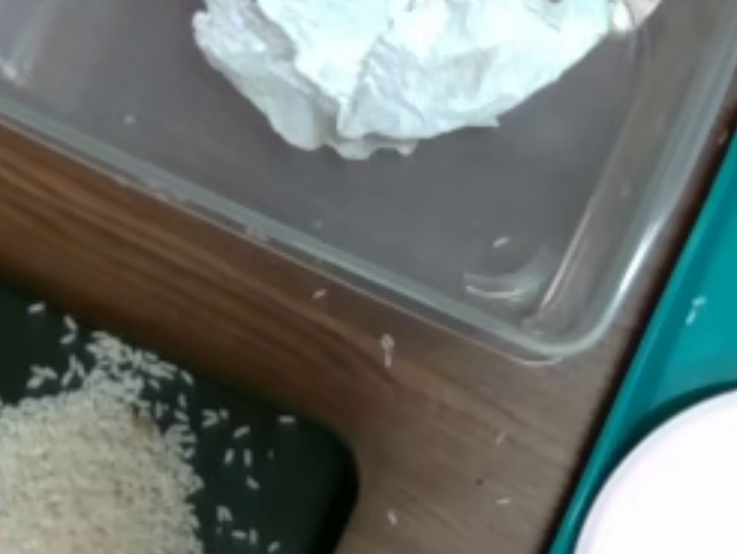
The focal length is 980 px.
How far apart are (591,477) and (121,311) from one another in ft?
0.706

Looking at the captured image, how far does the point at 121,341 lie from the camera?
431 millimetres

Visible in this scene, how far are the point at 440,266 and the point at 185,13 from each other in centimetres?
15.9

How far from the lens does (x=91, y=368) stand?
1.412 ft

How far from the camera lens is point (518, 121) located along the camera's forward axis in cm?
42.5

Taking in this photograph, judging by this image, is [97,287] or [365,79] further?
[97,287]

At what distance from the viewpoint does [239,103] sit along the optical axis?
0.431m

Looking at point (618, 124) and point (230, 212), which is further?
point (618, 124)

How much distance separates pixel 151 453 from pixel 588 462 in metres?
0.187

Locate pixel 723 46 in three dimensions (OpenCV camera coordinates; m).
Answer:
(0.121, -0.078, 0.325)

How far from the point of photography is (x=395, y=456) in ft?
1.396

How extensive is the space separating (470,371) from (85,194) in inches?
7.37

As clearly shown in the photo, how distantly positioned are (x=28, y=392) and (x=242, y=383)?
0.301 ft

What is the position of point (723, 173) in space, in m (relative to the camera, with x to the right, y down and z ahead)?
(0.153, -0.045, 0.412)

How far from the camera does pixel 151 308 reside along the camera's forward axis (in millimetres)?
435

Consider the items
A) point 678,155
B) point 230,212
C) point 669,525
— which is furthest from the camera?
point 669,525

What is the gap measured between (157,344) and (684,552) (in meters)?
0.243

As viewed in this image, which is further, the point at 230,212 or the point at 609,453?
the point at 609,453

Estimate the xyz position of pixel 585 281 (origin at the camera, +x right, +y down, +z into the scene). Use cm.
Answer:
(9.4, 0.2, 41.9)

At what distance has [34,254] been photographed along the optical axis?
1.441 ft

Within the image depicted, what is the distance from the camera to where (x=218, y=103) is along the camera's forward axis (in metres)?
0.432

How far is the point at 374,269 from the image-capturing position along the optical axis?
0.356 m

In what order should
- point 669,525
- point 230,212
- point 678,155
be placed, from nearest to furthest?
1. point 678,155
2. point 230,212
3. point 669,525
